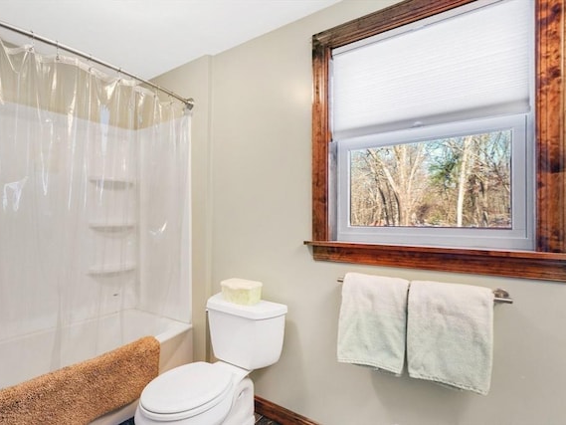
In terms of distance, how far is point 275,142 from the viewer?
72.4 inches

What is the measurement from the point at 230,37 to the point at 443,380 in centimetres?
214

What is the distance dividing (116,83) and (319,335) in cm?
179

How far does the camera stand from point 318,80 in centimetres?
166

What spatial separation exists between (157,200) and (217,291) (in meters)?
0.74

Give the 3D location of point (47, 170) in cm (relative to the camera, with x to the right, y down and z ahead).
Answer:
(-112, -20, 148)

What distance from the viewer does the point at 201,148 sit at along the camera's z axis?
2173 millimetres

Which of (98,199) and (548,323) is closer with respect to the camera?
(548,323)

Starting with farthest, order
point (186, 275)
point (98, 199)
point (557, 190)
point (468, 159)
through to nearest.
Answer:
point (186, 275)
point (98, 199)
point (468, 159)
point (557, 190)

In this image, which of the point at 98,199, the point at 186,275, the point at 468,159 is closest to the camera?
the point at 468,159

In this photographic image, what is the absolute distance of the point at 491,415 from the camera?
124 cm

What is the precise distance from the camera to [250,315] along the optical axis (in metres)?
1.62

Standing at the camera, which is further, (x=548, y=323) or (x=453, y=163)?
(x=453, y=163)

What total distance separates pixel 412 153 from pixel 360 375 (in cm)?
113

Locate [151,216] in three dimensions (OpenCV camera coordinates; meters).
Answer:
(-0.89, 0.03, 2.10)

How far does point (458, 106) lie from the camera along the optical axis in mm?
1355

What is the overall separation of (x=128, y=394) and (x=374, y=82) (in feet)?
6.88

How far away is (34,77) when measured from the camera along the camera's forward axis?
1446mm

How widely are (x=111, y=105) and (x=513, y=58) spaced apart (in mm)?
1962

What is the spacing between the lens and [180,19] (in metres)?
1.75

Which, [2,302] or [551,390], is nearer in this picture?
[551,390]

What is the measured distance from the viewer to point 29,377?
166cm

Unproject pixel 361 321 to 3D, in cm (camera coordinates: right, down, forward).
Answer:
(36, 49, 139)
